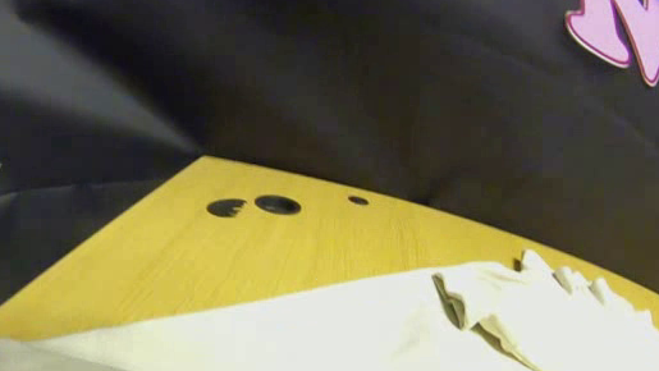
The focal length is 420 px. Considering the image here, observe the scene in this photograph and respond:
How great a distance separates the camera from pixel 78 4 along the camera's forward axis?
0.420 meters

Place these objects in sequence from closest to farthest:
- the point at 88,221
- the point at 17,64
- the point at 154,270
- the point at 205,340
1. the point at 205,340
2. the point at 154,270
3. the point at 17,64
4. the point at 88,221

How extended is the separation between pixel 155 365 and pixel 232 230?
0.201 meters

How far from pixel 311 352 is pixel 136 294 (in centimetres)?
13.2

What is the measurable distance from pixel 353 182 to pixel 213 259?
30.0 centimetres

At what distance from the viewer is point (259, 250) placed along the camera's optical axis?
0.356 m

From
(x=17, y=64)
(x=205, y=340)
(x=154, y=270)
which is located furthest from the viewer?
(x=17, y=64)

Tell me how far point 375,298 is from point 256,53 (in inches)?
13.58

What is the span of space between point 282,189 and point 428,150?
20.5 centimetres

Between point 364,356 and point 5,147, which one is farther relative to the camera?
point 5,147

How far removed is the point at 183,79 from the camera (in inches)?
19.63

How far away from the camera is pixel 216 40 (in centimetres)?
46.8

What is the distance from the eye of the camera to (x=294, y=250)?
36.9 cm

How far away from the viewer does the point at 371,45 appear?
0.467 meters

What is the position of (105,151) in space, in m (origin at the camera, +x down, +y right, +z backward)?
(-0.063, -0.296, -0.499)

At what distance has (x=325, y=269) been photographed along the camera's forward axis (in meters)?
0.349

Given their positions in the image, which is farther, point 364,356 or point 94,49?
point 94,49

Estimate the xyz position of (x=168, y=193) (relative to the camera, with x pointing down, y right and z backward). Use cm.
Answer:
(0.8, -17.8, -43.3)

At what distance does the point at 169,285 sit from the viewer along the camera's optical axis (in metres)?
0.273

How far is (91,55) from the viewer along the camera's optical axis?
1.507 ft

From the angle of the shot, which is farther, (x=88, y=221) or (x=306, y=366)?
(x=88, y=221)

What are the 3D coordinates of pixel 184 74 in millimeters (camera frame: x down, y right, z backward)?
(-168, -170, -494)

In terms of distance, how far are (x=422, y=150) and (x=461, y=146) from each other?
0.178 ft
